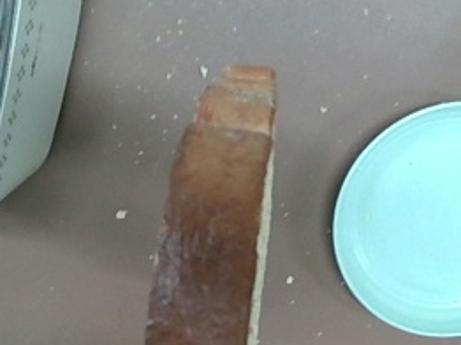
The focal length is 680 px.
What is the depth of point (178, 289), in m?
0.116
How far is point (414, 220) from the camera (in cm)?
56.0
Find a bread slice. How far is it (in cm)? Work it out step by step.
Position in the image: (203, 328)
Opposite edges: (153, 283), (260, 290)
Size in pixels = √((260 - 153)² + (290 - 283)²) = 107 px
Physical size ≈ 1.8 cm
Distance = focal length · physical size / size in pixels = 680 · 1.8 / 107 = 11.4 cm
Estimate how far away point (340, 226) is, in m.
0.549
